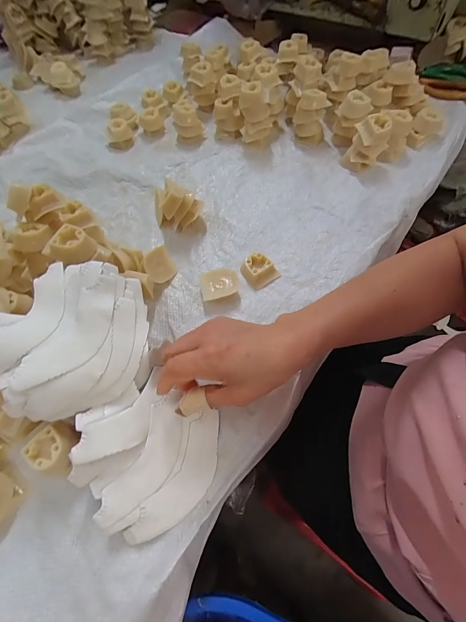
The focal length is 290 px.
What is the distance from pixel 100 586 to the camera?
21.2 centimetres

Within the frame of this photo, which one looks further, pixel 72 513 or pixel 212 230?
pixel 212 230

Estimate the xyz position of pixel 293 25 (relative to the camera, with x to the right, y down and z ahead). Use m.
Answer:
(0.135, -0.642, 0.717)

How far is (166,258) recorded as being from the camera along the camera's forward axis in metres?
0.372

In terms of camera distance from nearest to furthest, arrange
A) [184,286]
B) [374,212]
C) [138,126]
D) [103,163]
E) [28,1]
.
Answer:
[184,286]
[374,212]
[103,163]
[138,126]
[28,1]

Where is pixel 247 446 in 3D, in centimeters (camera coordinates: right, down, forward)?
(1.4, 13.3, 27.4)

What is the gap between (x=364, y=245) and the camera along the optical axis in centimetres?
39.0

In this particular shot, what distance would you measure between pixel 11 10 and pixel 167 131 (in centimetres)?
50.0

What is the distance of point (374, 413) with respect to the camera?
1.100 feet

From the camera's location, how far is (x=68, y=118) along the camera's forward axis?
0.574 m

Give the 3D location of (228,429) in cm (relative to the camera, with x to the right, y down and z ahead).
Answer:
(-0.5, 11.7, 27.4)

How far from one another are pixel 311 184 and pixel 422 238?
3.291 feet

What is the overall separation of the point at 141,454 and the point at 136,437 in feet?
0.058

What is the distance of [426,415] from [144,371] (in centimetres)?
25.5

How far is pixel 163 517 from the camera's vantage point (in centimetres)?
23.1

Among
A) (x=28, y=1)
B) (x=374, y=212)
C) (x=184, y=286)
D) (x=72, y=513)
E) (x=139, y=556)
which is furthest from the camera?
(x=28, y=1)

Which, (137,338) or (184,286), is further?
(184,286)

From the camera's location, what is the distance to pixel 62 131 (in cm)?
54.9

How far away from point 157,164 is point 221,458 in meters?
0.445

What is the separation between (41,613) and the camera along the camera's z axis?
205 mm

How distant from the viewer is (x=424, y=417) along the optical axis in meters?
0.255

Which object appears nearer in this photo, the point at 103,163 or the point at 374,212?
the point at 374,212

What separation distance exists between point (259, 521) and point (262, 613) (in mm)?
645
